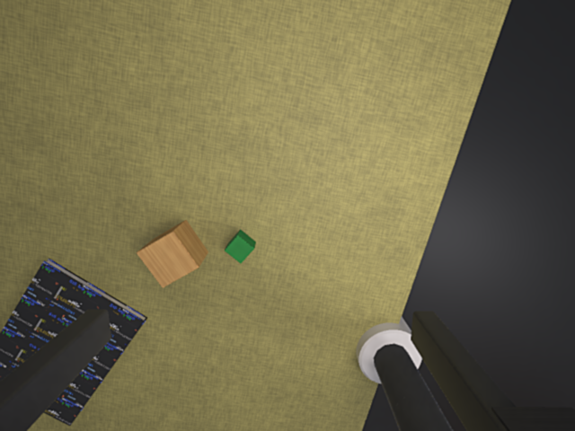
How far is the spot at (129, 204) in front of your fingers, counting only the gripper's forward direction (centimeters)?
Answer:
29.4
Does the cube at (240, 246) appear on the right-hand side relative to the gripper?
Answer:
No.
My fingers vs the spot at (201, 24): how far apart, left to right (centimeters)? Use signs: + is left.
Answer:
8.8
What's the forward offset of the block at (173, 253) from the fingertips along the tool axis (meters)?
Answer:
0.245
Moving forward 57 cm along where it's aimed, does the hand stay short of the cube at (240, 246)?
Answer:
No.
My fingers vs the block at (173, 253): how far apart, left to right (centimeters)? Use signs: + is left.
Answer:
12.3
